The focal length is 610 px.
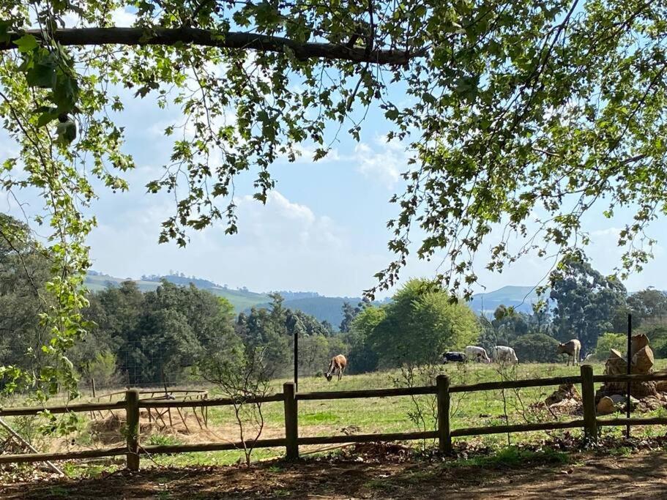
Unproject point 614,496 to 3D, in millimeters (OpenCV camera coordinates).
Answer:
(2581, 2265, 5566)

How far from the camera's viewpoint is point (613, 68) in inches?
329

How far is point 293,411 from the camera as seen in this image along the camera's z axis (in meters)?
7.75

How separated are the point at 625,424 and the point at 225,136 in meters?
6.62

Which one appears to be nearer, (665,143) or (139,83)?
(139,83)

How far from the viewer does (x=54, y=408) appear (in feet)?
24.2

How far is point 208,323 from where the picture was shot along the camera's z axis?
56.3m

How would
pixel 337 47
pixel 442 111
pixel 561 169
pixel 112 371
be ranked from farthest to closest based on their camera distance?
pixel 112 371 → pixel 561 169 → pixel 442 111 → pixel 337 47

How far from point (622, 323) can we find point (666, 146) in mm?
63034

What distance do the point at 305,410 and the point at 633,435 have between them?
1016 cm

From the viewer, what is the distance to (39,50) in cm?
186

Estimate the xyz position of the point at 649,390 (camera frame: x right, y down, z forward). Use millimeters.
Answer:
(6159, 2744, 11836)

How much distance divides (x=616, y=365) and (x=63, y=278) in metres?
10.2

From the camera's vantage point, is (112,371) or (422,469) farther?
(112,371)

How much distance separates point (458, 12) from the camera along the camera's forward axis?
543cm

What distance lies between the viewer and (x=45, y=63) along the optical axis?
1719 millimetres

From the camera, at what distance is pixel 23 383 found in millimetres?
6742

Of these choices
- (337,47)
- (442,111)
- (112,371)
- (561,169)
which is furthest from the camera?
(112,371)

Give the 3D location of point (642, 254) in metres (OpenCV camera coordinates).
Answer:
(4.82, 0.07, 9.47)

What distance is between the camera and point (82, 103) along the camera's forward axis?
21.6 ft

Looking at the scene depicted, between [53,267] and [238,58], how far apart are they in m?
2.91

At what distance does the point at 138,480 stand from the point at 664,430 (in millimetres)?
7689

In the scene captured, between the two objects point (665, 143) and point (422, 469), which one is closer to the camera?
point (422, 469)
